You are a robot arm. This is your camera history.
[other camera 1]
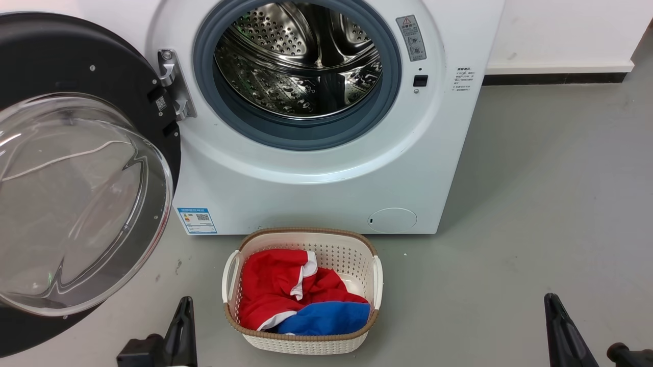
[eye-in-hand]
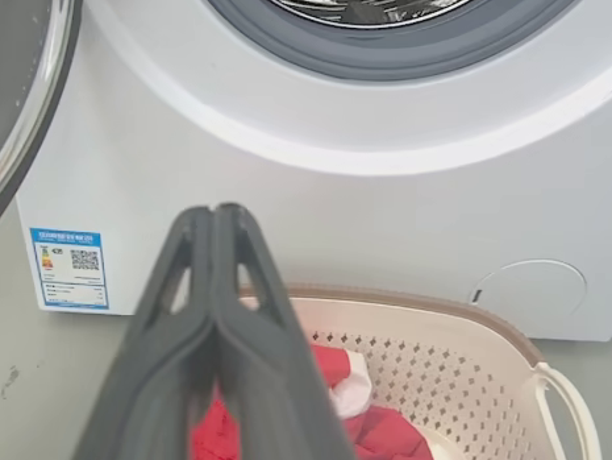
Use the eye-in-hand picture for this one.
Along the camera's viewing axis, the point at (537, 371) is 531mm out.
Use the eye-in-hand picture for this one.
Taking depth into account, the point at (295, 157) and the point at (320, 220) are 71mm apart.
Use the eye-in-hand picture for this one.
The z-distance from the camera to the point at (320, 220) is 600mm.
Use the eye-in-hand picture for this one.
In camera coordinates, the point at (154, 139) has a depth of 538mm.
